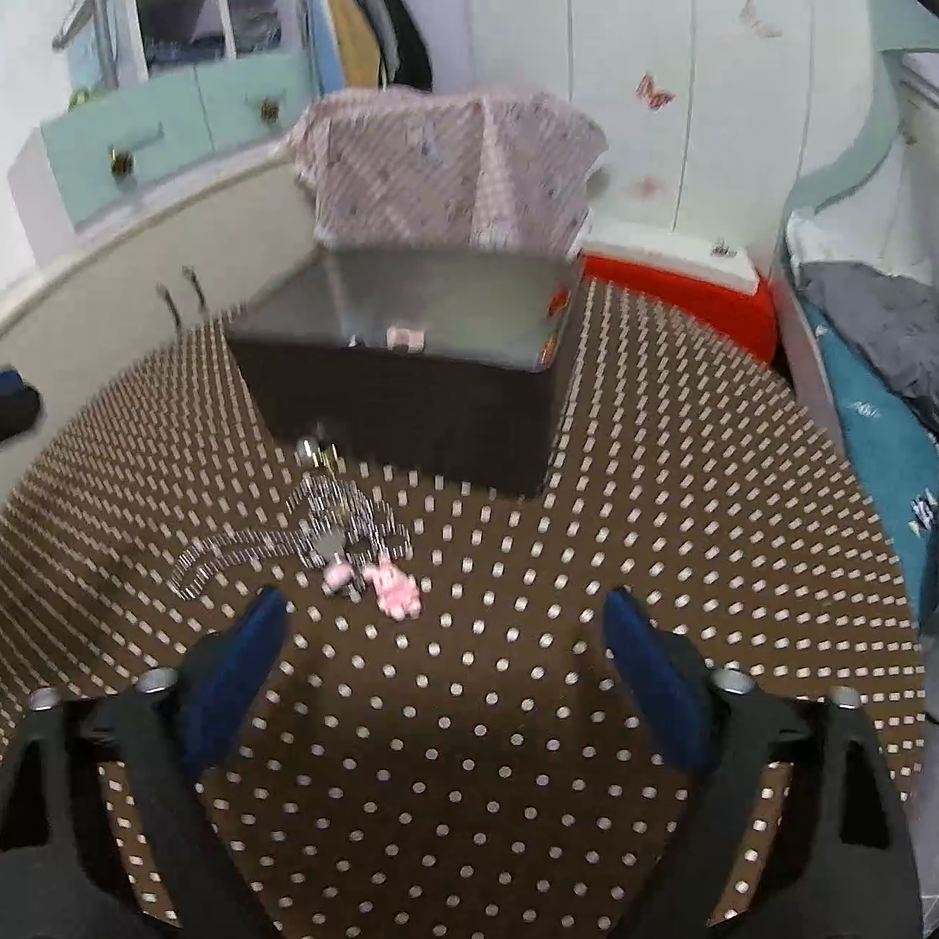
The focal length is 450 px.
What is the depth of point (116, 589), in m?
0.166
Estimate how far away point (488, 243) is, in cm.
79.8
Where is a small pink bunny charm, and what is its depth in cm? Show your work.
Position in the image: (398, 594)
Opposite edges: (379, 561), (409, 616)
Size in the image = sqrt((409 - 379)^2 + (616 - 561)^2) = 63 px
Physical size ≈ 2.3 cm
Depth = focal length * physical size / size in the image = 450 * 2.3 / 63 = 16.4 cm
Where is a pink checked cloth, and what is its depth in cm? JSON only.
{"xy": [490, 167], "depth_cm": 71.4}
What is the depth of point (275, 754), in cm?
12.0
